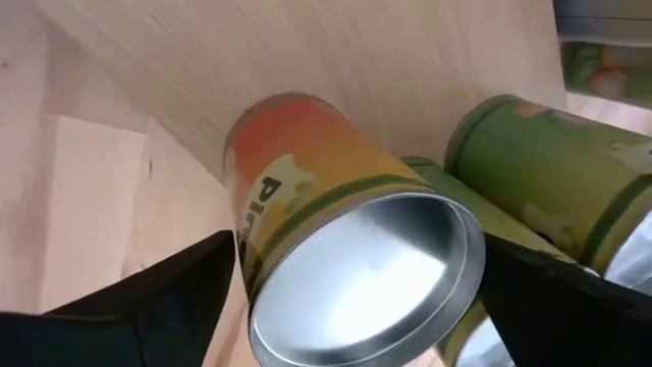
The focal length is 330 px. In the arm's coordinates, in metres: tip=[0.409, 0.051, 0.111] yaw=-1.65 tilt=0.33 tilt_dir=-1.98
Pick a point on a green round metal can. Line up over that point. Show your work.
Green round metal can: at (555, 164)
Spot straight below the gripper: (355, 240)
Offset right in the image: about 0.102 m
Offset up in the image: about 0.009 m
Image right, in the arm's axes = (cos(yaw), sin(yaw)) = (cos(-1.65), sin(-1.65)) = (-0.079, -0.997)
Image up, in the arm's axes = (-sin(yaw), cos(yaw)) = (0.997, -0.079)
Move = offset right * image right + offset up * image up = 0.102 * (-0.079, -0.997) + 0.009 * (0.997, -0.079) = (0.001, -0.102) m
New position = tip + move = (0.409, 0.051) + (0.001, -0.102) = (0.410, -0.051) m
Length of the move = sqrt(0.001^2 + (-0.102)^2) = 0.102 m
Already lined up (within 0.02 m)? 0.102 >= 0.02, so no
